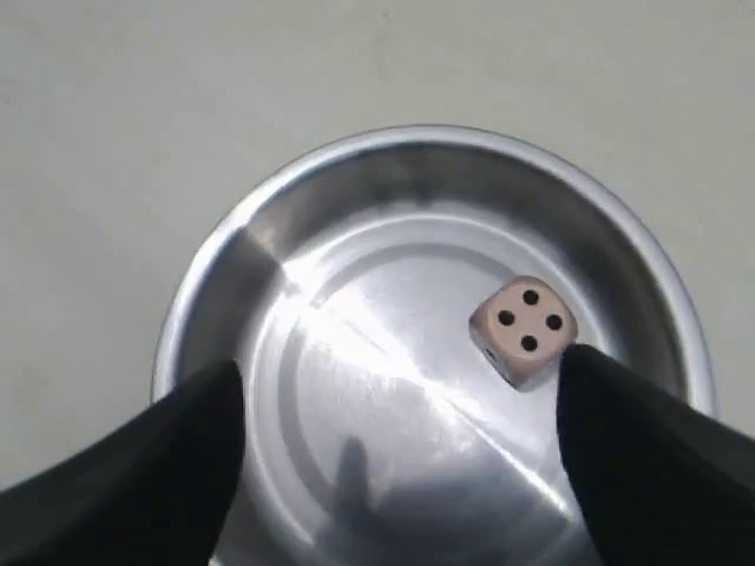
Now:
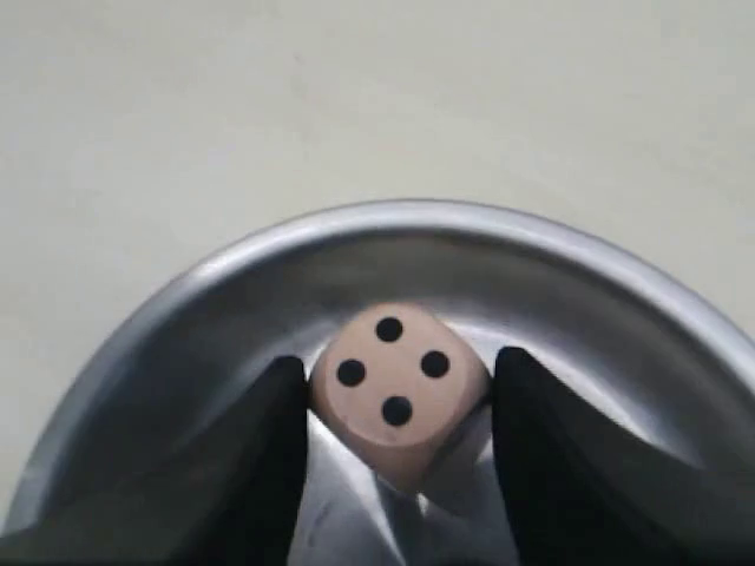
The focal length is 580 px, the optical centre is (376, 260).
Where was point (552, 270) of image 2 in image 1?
[544, 184]
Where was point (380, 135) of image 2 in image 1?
[437, 82]
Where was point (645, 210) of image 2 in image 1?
[615, 162]
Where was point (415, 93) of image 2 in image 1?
[467, 56]
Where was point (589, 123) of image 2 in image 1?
[588, 96]
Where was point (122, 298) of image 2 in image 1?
[237, 173]
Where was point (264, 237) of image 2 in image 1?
[363, 137]
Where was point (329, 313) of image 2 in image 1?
[390, 199]
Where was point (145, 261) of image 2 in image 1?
[256, 149]
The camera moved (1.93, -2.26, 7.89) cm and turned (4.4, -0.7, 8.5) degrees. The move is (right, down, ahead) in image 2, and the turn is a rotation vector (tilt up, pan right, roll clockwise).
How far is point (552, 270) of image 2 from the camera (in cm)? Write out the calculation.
Match in image 1: (544, 184)
Lens distortion: small
Corrected for the turn = (544, 184) rotated by (-4.4, 0.7, -8.5) degrees = (540, 204)
Disparity in y = 204 − 270 = -66 px
Pixels from centre = 204 − 260 = -56 px
Depth = (focal length × move down − pixels from centre × move ahead) / disparity = (580 × (-2.26) − (-56) × 7.89) / (-66) = (-1310.8 − (-441.84)) / (-66) = -868.96 / (-66) = 13.2 cm
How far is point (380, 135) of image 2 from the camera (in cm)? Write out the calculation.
Match in image 1: (437, 82)
Lens distortion: small
Corrected for the turn = (437, 82) rotated by (-4.4, 0.7, -8.5) degrees = (420, 122)
Disparity in x = 420 − 380 = 40 px
Pixels from centre = 420 − 376 = 44 px
Depth = (focal length × move right − pixels from centre × move ahead) / disparity = (580 × 1.93 − 44 × 7.89) / 40 = (1119.4 − 347.16) / 40 = 772.24 / 40 = 19.3 cm
